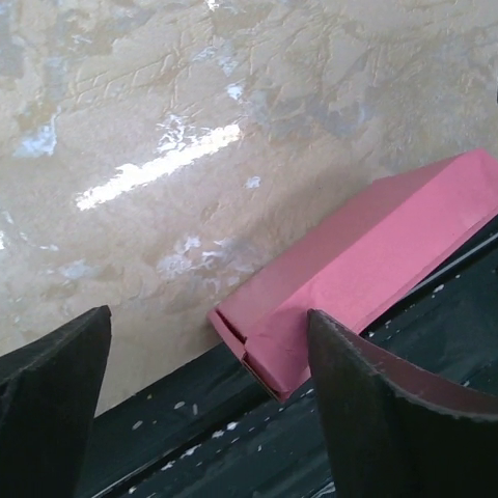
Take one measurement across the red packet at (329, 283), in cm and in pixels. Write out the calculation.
Real size ≈ 12.9 cm
Edge pixels: (242, 361), (482, 150)
Apparent size = sqrt((482 - 242)^2 + (361 - 150)^2) = 320 px
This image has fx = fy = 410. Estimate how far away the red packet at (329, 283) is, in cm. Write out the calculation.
Distance from the camera = focal length * real size / apparent size = 410 * 12.9 / 320 = 16.5 cm
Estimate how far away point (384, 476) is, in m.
0.079
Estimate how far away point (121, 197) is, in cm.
21.6
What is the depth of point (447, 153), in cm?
26.9
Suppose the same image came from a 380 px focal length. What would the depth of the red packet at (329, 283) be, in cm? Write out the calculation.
Distance from the camera = focal length * real size / apparent size = 380 * 12.9 / 320 = 15.3 cm
